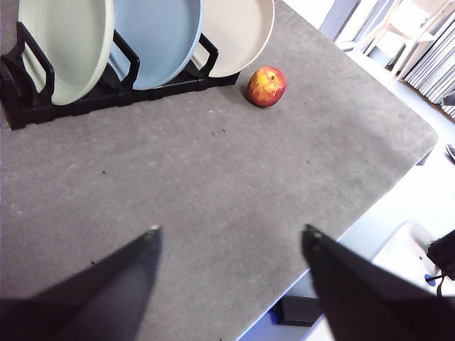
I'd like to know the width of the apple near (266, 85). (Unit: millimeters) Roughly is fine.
68 millimetres

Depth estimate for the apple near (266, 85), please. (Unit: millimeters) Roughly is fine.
591 millimetres

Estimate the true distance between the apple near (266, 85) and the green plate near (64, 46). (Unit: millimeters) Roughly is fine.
328 millimetres

